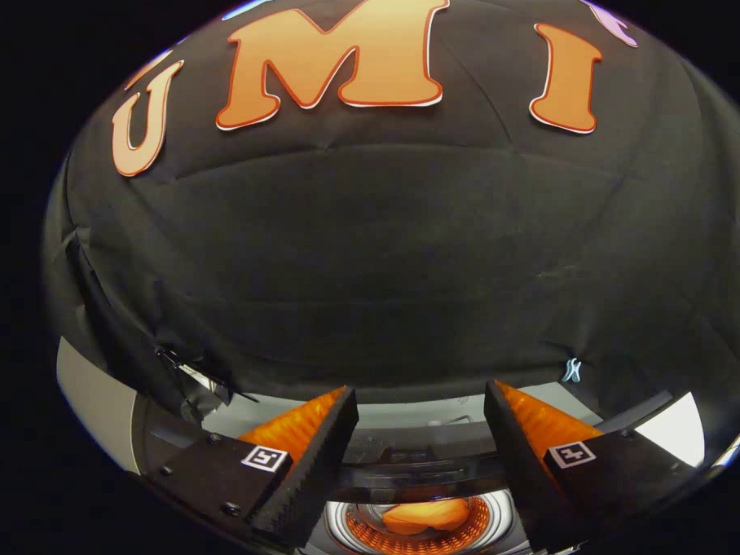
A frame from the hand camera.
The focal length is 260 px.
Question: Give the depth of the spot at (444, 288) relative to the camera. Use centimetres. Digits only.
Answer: 54.6

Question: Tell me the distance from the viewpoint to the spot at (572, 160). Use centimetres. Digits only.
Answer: 33.7

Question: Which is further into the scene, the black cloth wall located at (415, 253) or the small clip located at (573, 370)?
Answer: small clip

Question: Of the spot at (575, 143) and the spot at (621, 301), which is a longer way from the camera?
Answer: spot at (621, 301)

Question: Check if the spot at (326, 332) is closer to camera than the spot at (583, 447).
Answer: no

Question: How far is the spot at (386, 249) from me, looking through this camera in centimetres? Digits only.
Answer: 48.8

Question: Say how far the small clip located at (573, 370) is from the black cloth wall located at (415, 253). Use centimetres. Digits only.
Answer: 101.4

